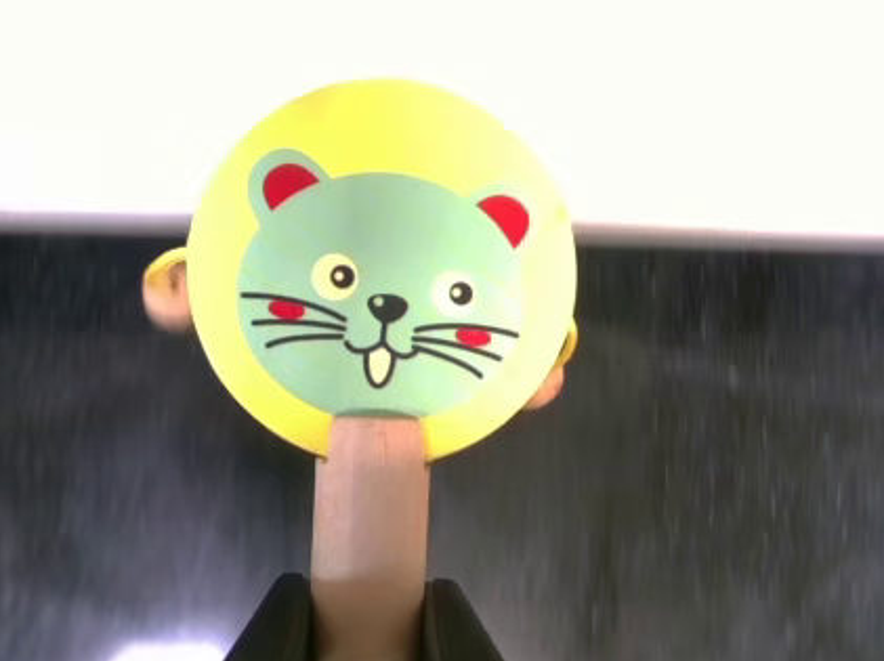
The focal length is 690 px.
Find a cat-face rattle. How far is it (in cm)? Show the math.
Pixel: (372, 288)
Opposite edges: (245, 138), (517, 410)
Span in the image = √((517 - 245)² + (410 - 138)²) = 385 px
True span ≈ 5.0 cm
Distance = focal length × true span / span in the image = 690 × 5.0 / 385 = 9.0 cm
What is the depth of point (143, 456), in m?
0.217
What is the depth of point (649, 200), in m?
0.147
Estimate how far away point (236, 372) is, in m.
0.091
